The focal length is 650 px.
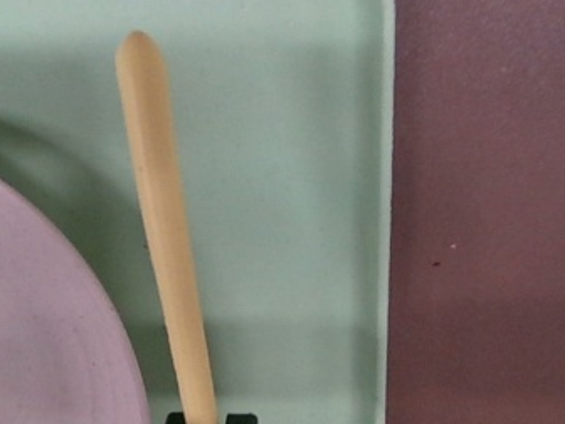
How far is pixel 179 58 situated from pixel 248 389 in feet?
0.359

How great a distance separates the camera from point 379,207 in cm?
19.3

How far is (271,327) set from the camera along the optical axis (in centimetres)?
21.1

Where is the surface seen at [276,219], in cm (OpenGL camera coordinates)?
(-0.2, -0.2, -20.2)

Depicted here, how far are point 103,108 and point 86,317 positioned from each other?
0.225ft

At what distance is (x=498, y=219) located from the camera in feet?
0.663

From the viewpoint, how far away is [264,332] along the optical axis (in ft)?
0.694

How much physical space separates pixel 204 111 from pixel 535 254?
111 millimetres

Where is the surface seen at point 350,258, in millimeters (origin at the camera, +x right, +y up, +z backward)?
(21, -14, -204)

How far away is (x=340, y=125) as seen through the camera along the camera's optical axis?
194 millimetres

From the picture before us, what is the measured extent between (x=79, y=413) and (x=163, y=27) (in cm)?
13.2

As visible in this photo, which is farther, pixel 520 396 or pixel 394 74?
pixel 520 396

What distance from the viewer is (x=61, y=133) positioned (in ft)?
0.652

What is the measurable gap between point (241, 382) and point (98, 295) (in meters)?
0.056

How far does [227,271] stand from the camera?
207 mm

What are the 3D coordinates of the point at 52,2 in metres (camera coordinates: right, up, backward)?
(-0.068, 0.062, -0.189)

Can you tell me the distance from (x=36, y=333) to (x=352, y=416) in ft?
0.358

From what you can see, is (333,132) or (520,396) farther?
(520,396)

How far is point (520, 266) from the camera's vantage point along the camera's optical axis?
205mm

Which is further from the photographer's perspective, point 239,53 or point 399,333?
point 399,333

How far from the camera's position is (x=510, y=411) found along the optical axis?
0.714 ft
